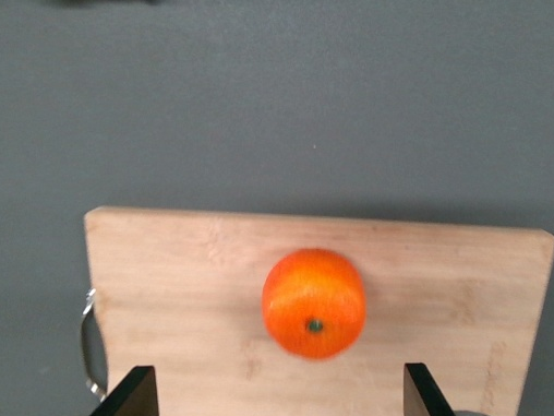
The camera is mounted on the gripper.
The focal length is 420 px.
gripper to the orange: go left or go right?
It's right for the orange.

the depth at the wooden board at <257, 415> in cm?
It's about 33.9 cm away.

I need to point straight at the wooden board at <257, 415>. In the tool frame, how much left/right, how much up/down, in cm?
It's 3.1 cm to the left and 10.1 cm down.

